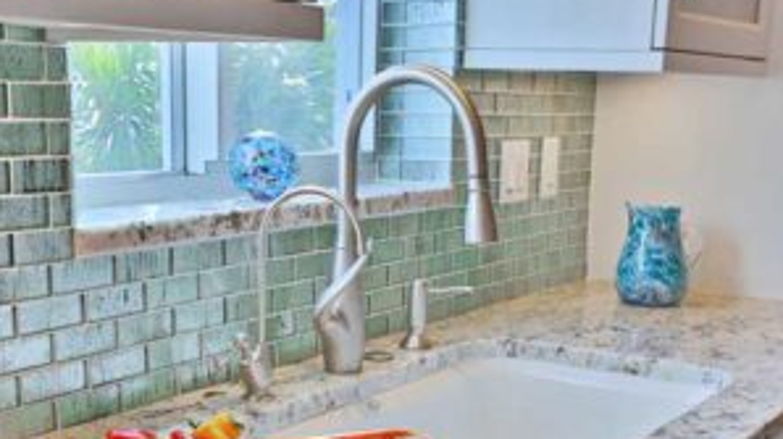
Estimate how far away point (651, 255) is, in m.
2.281
